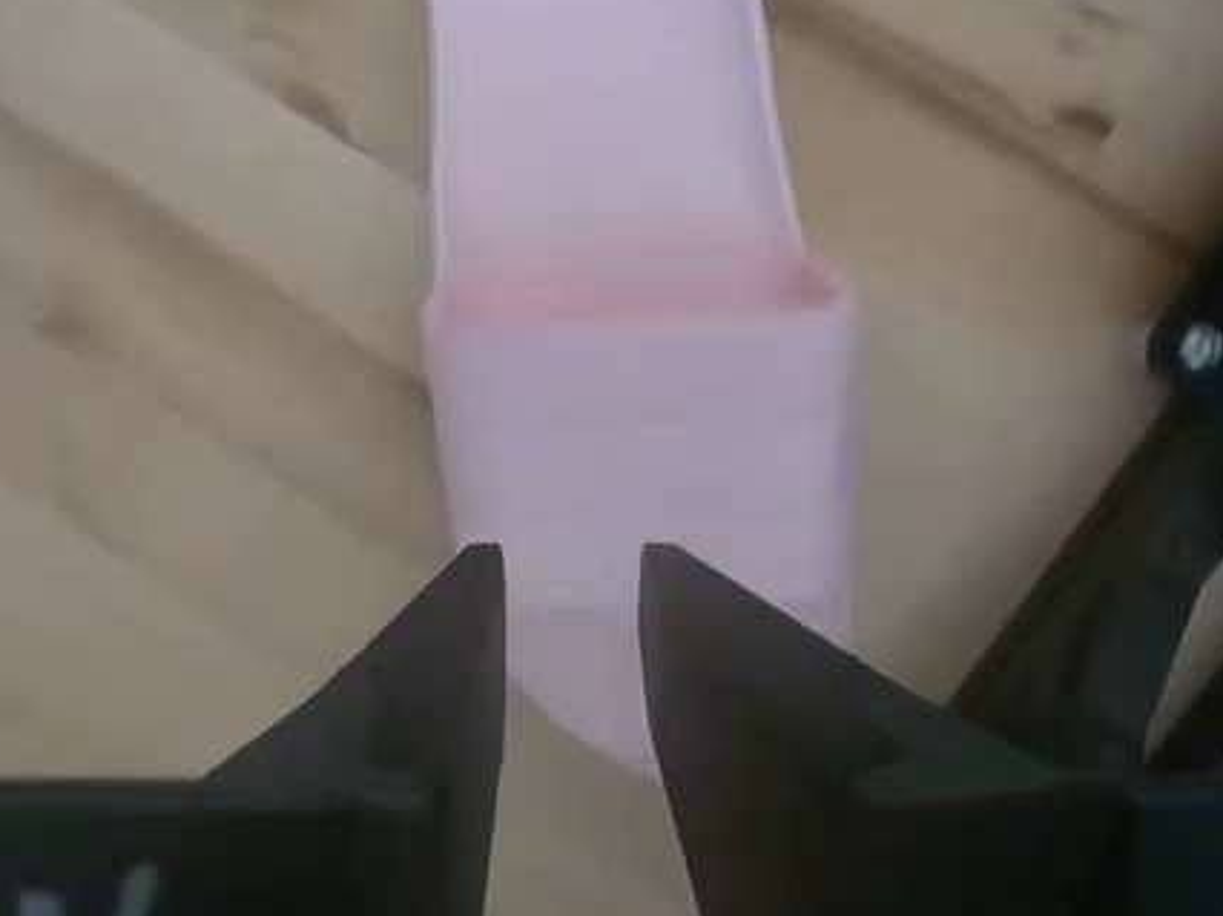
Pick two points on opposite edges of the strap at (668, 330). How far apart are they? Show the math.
Physical size ≈ 8.9 cm
Opposite edges: (426, 330), (854, 330)
Apparent size = 854 - 426 = 428 px
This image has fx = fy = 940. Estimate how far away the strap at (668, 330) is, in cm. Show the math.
Distance = focal length · physical size / apparent size = 940 · 8.9 / 428 = 19.5 cm
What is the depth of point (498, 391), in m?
0.201
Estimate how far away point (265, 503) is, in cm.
26.5
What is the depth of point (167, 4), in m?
0.251
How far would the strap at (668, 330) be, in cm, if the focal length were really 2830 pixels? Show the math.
Distance = focal length · physical size / apparent size = 2830 · 8.9 / 428 = 58.8 cm
